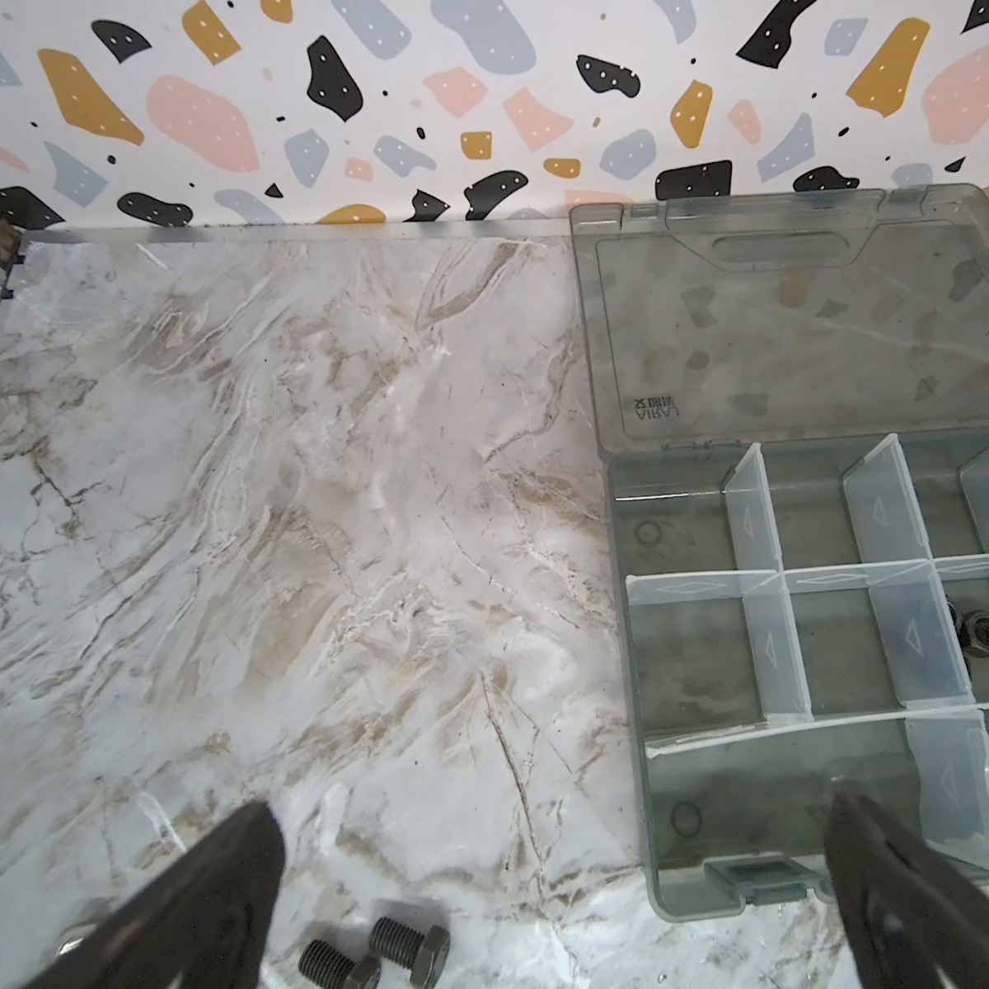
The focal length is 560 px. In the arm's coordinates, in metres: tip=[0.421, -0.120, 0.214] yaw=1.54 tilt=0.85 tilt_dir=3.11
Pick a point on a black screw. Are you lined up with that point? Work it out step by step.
Black screw: at (415, 949)
Where the gripper would land if lowered vertically: (551, 789)
Offset right in the image ≈ -0.061 m
Offset up in the image ≈ -0.061 m
Image right, in the arm's axes = (cos(yaw), sin(yaw)) = (cos(1.54), sin(1.54)) = (0.031, 1.000)
Image up, in the arm's axes = (-sin(yaw), cos(yaw)) = (-1.000, 0.031)
Move = offset right * image right + offset up * image up = -0.061 * (0.031, 1.000) + (-0.061) * (-1.000, 0.031) = (0.059, -0.063) m
New position = tip + move = (0.421, -0.120) + (0.059, -0.063) = (0.480, -0.183) m
Length of the move = sqrt(0.059^2 + (-0.063)^2) = 0.086 m
Lined up (within 0.02 m)? 0.086 >= 0.02, so no
